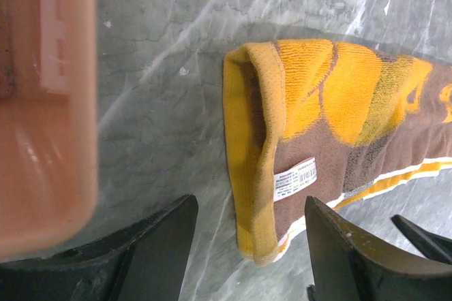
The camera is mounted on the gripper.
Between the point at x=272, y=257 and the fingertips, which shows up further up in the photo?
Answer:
The fingertips
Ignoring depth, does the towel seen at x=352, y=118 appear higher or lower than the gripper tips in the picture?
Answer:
Higher
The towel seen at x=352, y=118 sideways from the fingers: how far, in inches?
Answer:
Right by 2.7 inches
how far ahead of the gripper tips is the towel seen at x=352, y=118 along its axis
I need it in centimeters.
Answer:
7.3 centimeters
